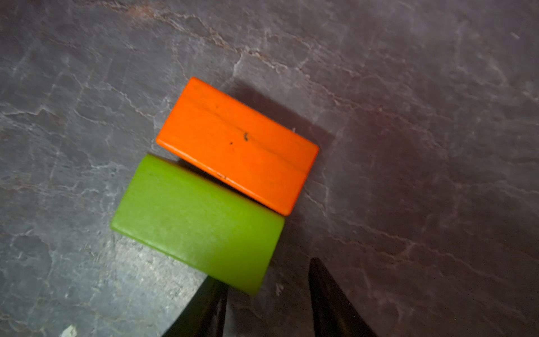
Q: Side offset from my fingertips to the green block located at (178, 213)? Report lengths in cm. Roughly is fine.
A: Left 3 centimetres.
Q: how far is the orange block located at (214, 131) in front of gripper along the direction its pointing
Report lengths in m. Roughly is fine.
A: Around 0.01 metres.
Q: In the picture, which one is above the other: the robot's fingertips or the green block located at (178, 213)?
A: The green block located at (178, 213).
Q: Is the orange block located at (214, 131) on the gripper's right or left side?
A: Left.
